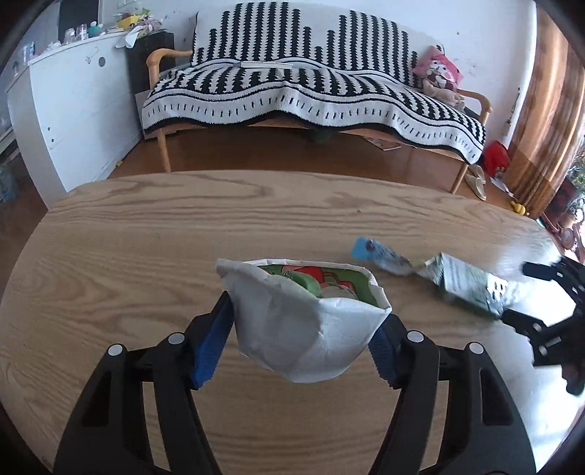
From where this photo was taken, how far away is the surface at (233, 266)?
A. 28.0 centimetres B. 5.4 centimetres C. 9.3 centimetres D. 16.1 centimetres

C.

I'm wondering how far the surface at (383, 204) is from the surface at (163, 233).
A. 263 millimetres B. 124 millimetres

A.

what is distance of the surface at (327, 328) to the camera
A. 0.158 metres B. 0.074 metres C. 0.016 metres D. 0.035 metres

B.

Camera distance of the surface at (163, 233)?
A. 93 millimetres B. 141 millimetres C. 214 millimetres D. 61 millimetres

C.

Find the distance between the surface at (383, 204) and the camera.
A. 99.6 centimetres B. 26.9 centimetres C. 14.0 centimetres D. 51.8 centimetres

B.

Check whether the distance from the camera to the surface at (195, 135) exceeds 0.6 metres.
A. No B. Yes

B.

